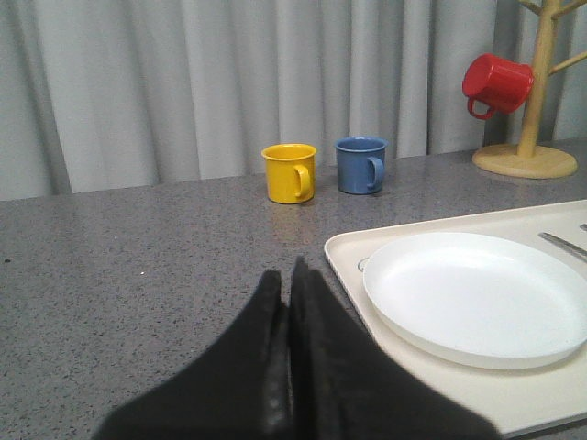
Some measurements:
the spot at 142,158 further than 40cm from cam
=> yes
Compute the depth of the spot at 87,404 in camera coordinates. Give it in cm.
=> 31.3cm
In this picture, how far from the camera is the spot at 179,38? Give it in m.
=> 0.679m
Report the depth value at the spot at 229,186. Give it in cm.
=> 71.7cm
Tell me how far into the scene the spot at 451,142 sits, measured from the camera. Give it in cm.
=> 82.9cm
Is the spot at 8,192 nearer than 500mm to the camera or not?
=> no
